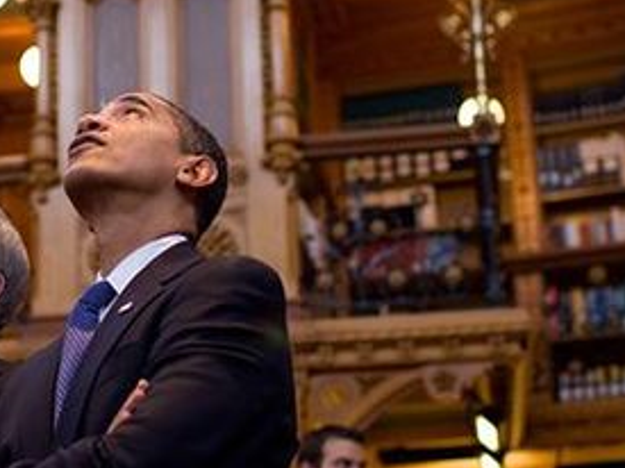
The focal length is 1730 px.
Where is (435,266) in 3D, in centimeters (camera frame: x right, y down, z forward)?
(50, 13, 715)

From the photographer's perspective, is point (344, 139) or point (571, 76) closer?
point (344, 139)

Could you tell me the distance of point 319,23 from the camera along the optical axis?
32.9ft

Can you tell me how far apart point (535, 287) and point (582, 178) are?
2.26 feet

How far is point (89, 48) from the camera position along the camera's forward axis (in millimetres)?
7441

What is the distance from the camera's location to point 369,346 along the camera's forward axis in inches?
272

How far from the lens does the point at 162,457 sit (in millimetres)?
1992

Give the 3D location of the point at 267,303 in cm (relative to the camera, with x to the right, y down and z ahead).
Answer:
(-6, 9, 222)

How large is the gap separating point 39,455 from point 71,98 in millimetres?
5269

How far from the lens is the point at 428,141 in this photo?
7169 mm

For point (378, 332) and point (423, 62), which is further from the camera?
point (423, 62)

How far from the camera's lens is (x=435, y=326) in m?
6.87

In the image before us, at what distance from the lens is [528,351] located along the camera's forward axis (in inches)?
279

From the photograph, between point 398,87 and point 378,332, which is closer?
point 378,332

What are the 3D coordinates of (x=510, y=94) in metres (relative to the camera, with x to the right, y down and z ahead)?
(1.05, -0.75, 9.39)

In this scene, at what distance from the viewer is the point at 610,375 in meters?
8.65

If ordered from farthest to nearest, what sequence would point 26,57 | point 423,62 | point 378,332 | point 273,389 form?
point 423,62, point 26,57, point 378,332, point 273,389

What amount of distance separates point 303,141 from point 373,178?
0.75 metres

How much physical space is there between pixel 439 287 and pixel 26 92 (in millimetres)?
4284

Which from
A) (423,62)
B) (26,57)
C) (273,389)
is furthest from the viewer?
(423,62)

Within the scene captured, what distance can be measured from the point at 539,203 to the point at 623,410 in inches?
49.6

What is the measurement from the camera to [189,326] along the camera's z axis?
2.14 metres

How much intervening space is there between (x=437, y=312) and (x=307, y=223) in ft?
2.37
